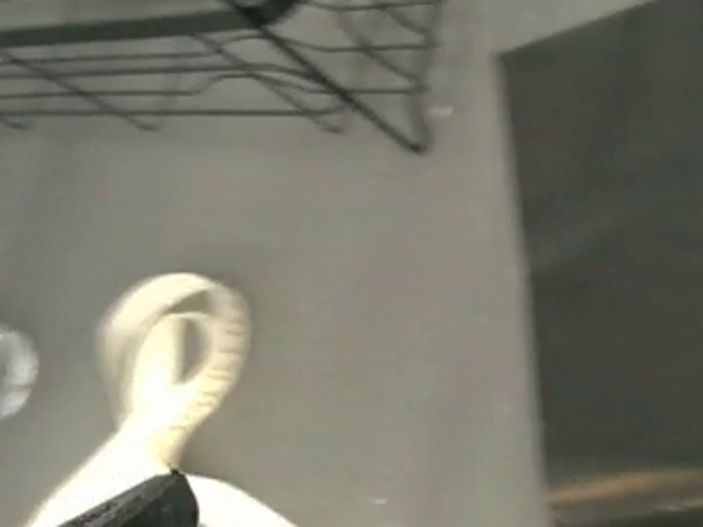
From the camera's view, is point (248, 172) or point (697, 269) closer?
point (697, 269)

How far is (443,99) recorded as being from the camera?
1.640 ft

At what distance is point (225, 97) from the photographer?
1.913ft

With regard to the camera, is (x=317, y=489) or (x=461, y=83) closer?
(x=317, y=489)

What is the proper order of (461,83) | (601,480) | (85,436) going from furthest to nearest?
(85,436) > (461,83) > (601,480)

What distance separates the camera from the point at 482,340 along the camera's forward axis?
439 millimetres

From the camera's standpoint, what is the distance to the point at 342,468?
455 millimetres

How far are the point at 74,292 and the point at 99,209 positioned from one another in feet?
0.182

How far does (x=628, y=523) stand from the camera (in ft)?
1.214

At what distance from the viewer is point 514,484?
40.4 centimetres

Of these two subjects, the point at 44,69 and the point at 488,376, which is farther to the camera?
the point at 44,69

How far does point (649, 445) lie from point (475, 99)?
0.211m

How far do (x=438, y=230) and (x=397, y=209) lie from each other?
0.096ft

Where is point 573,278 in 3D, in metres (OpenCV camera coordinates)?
(0.107, 0.007, 0.424)

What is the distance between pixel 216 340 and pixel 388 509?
142 millimetres

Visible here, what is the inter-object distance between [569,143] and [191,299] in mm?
233

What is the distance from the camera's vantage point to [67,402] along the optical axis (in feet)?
1.863

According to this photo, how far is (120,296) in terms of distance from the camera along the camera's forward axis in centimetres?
57.4

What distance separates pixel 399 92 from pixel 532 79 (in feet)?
0.250

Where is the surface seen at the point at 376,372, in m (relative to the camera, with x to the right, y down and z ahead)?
(0.013, 0.056, 0.464)

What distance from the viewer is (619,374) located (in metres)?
0.396

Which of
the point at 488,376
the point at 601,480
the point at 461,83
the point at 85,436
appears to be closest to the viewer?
the point at 601,480

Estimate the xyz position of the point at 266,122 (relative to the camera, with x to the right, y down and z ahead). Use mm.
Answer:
(-48, -83, 561)
